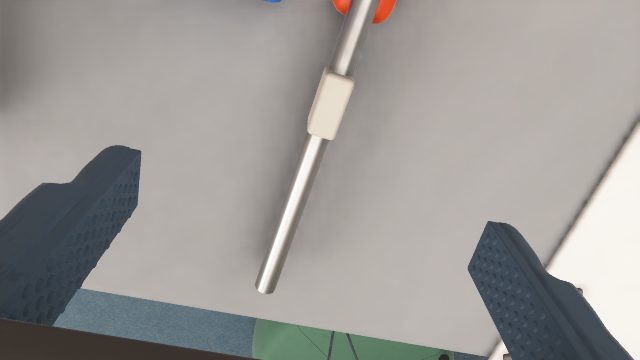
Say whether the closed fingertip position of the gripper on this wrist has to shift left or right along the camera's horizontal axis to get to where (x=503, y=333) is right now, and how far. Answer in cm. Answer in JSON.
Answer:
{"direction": "right", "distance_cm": 5.3}

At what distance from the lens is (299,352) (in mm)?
1130

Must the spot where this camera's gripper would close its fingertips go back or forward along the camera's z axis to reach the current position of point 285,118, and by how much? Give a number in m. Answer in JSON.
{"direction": "forward", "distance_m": 0.175}

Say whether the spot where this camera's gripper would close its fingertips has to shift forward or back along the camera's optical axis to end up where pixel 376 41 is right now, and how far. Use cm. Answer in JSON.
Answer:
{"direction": "forward", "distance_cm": 15.3}

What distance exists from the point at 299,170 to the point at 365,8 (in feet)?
0.351

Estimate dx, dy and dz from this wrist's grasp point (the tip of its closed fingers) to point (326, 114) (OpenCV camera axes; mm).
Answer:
(5, -50, 130)

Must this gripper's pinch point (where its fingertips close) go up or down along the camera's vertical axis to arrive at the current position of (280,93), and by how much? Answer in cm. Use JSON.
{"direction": "up", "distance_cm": 6.9}

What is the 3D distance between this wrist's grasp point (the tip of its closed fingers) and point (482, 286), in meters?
0.058

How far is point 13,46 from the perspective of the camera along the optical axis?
0.997 feet

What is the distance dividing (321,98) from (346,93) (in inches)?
0.59

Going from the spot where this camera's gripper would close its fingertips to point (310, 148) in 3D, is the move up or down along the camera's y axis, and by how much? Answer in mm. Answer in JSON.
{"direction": "up", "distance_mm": 31}

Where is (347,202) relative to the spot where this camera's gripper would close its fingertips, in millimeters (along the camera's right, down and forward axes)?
(22, 6, 203)

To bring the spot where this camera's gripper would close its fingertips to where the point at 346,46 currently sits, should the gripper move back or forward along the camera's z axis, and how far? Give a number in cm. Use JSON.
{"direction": "forward", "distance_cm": 11.9}

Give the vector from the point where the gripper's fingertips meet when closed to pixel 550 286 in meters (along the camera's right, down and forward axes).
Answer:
(0.062, 0.017, -0.030)

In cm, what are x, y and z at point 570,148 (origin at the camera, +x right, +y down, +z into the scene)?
(18.0, -2.3, 33.9)

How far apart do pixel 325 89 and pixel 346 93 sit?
13mm

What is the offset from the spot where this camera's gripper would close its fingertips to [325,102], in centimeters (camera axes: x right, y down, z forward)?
(0.5, -5.7, 12.7)

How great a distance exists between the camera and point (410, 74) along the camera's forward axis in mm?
315

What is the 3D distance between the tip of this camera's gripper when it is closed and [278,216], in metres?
0.177

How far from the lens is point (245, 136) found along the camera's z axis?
0.332m
